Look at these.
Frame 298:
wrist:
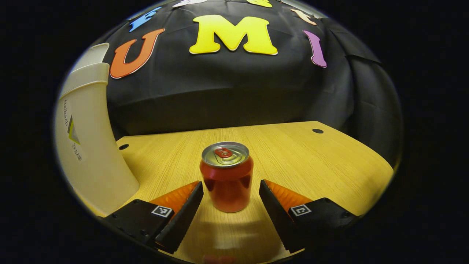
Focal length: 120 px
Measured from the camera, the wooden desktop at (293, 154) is 0.290 m away.
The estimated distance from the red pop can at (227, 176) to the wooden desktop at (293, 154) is 0.246 m.
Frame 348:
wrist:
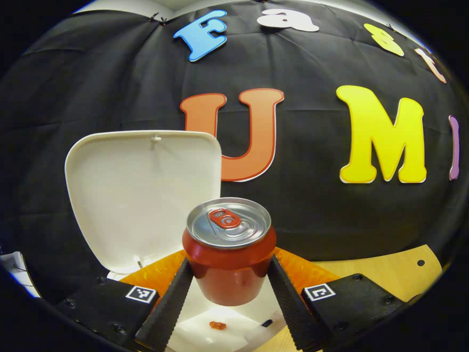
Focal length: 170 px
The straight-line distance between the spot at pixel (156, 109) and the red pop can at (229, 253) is 0.585 m.
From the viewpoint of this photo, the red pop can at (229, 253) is 0.092 m away.
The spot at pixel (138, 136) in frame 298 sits 0.447 m from the camera.
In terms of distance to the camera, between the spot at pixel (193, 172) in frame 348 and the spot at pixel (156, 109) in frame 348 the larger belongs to the spot at pixel (156, 109) in frame 348.
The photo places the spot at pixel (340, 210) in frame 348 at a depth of 0.401 m.
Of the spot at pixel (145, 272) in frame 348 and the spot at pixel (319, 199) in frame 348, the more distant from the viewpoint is the spot at pixel (319, 199) in frame 348.
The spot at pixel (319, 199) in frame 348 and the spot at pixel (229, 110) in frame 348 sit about 0.379 m from each other.
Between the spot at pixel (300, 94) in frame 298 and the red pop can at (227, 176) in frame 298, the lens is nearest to the red pop can at (227, 176) in frame 298.
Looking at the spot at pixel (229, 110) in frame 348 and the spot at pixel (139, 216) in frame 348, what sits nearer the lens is the spot at pixel (139, 216) in frame 348.
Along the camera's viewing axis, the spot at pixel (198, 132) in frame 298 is 0.481 m out.
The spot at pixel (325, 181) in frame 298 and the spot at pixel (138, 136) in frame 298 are 0.737 m apart.
